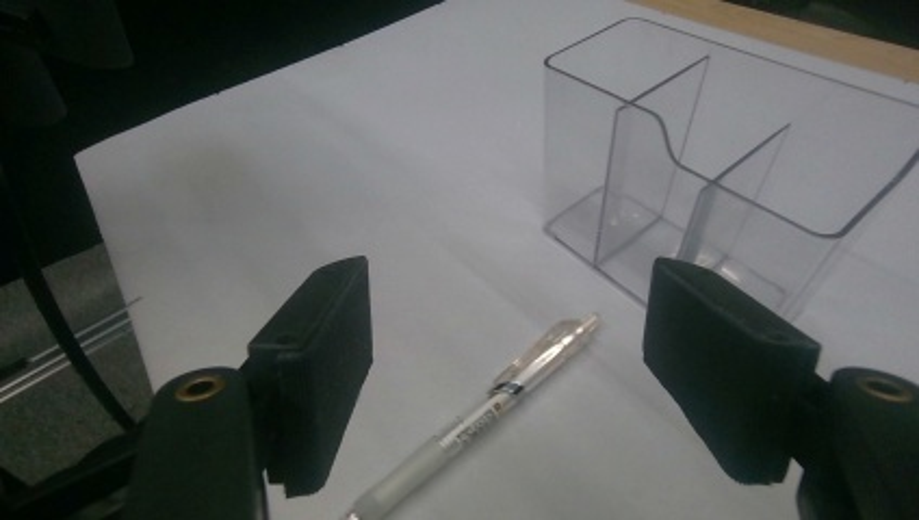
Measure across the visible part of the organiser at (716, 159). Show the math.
Actual size ≈ 12.3 cm
Edge pixels: (547, 129), (859, 228)
Apparent size = √((859 − 547)² + (228 − 129)²) = 327 px
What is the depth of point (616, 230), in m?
0.220
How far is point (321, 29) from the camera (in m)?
0.599
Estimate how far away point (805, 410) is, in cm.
6.6
